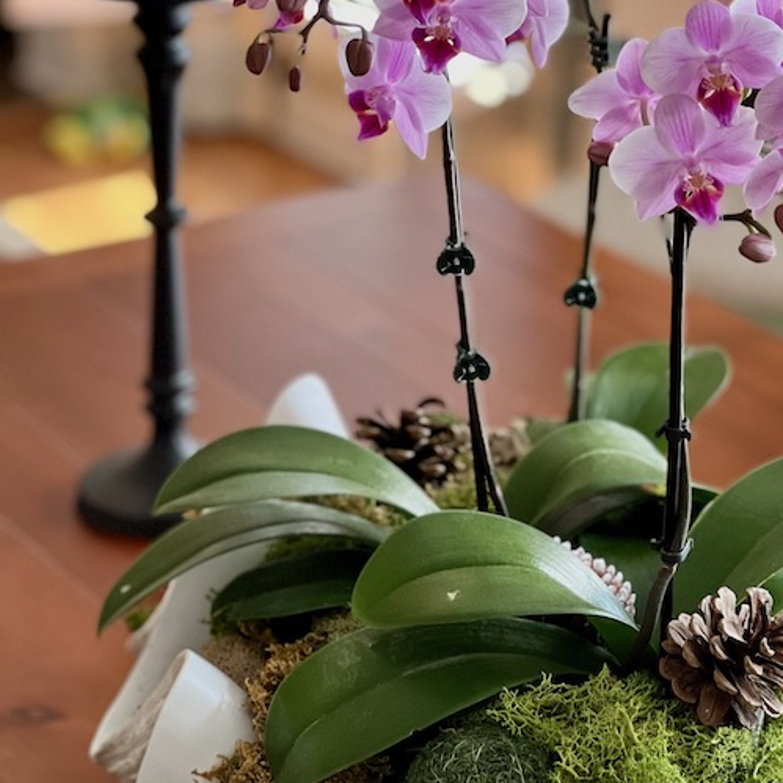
Q: Of the black candlestick holder at (168, 367) and the pinecone at (735, 658), which sits deeper in the scene? Use a full sentence.
A: Given the black candlestick holder at (168, 367) and the pinecone at (735, 658), the farther one from the lens is the black candlestick holder.
Q: Do you know how wide the orchid stem at (673, 451) is? Use a full sentence.
A: Edge to edge, the orchid stem at (673, 451) spans 7 millimeters.
Q: distance camera the orchid stem at (673, 451)
Use a full sentence.
A: Measured from the camera, the orchid stem at (673, 451) is 994 millimeters away.
